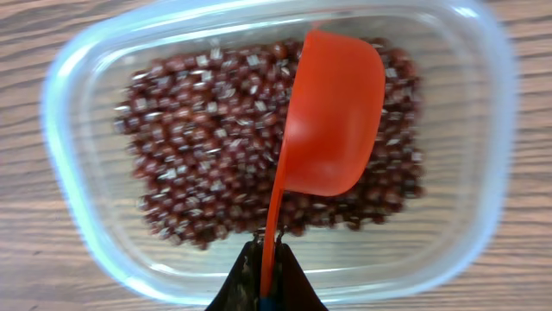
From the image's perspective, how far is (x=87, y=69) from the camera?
16.5 centimetres

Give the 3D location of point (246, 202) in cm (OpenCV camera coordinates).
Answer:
(-1.4, 2.4, 14.1)

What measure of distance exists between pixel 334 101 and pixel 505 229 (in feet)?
0.557

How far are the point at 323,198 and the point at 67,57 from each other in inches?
6.59

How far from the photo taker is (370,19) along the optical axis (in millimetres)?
147

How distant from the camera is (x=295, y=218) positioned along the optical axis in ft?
0.464

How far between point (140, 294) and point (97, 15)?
0.197 m

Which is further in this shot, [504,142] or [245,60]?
[504,142]

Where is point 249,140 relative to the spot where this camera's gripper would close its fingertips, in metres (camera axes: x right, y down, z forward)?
(-0.011, -0.041, 0.037)

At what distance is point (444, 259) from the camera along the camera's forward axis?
19.0 cm

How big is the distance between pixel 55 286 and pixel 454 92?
314mm

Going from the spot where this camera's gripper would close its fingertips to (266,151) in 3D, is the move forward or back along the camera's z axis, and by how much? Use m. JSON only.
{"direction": "forward", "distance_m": 0.039}

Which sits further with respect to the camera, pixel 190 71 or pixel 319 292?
pixel 319 292

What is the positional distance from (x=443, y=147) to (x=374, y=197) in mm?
65

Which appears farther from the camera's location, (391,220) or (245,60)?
(391,220)

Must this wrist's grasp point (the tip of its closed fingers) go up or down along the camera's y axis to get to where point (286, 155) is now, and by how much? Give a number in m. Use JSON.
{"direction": "up", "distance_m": 0.034}

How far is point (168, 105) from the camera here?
0.413 feet

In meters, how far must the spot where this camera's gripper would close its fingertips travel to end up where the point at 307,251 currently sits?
0.108

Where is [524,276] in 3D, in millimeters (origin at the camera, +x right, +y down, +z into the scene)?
(171, 83, 190)

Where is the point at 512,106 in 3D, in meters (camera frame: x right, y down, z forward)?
(0.135, -0.027, 0.156)

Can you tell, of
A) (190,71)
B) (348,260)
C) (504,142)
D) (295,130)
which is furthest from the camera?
(348,260)

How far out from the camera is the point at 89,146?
18.0 centimetres

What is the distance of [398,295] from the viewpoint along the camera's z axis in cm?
20.1

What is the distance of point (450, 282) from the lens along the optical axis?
0.195 m

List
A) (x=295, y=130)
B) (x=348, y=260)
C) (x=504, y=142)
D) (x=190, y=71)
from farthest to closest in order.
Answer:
(x=348, y=260)
(x=504, y=142)
(x=190, y=71)
(x=295, y=130)

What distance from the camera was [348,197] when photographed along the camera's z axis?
13.9 cm

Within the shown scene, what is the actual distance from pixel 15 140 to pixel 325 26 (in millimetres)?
209
